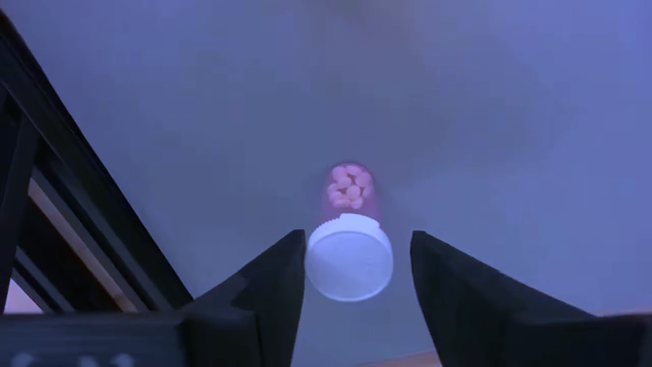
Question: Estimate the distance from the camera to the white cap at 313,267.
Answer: The white cap at 313,267 sits about 8.9cm away.

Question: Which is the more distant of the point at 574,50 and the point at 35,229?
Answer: The point at 35,229, it's more distant.

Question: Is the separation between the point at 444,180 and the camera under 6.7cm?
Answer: no

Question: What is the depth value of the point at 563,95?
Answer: Around 12.3cm.

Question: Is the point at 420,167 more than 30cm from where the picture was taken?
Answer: no

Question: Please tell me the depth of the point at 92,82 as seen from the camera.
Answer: I'd say 13.7cm.

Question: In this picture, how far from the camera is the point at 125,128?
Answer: Depth: 14.4cm.

